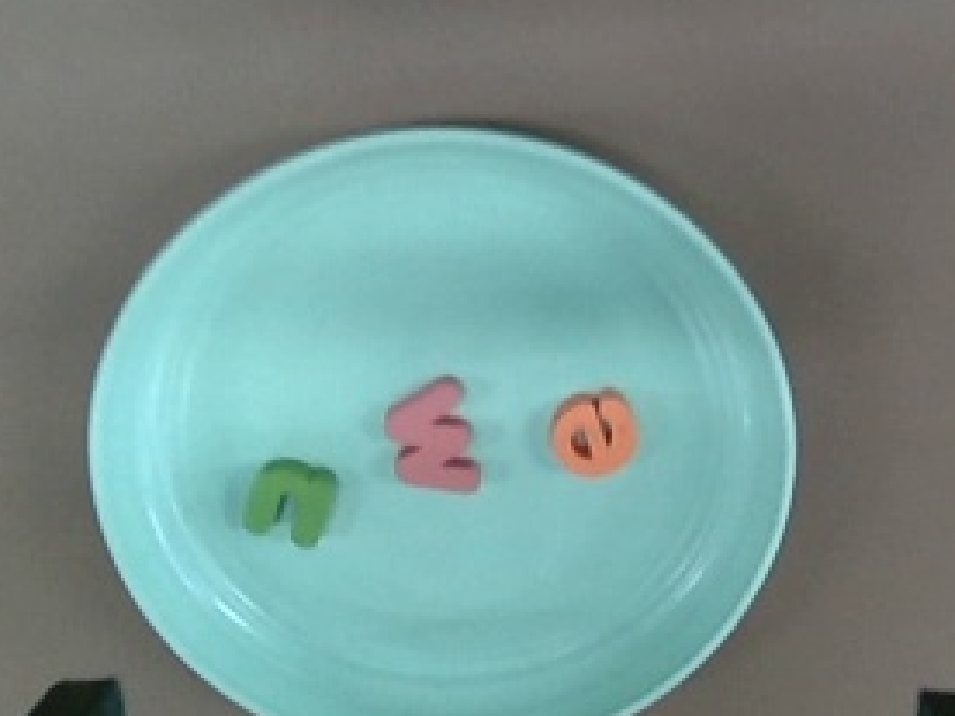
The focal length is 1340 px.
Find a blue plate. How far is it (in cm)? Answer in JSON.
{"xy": [510, 620], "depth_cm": 41.6}
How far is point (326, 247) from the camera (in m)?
0.38
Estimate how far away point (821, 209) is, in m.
0.39
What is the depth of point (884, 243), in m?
0.40
